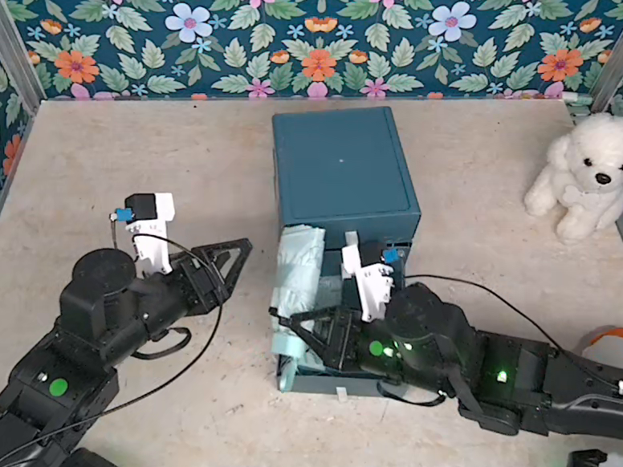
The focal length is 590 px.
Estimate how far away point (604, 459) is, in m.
0.656
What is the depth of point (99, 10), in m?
1.090
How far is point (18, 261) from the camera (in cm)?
99.1
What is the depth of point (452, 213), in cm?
106.2
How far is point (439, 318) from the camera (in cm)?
53.9
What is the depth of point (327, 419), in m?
0.835
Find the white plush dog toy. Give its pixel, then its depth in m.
(592, 171), 0.906 m
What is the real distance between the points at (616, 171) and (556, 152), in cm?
9.6
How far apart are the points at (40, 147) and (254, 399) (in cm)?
65.3
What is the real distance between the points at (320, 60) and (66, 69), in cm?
52.1
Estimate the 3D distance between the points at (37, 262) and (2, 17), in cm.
45.4
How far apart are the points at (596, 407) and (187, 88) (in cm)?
94.4
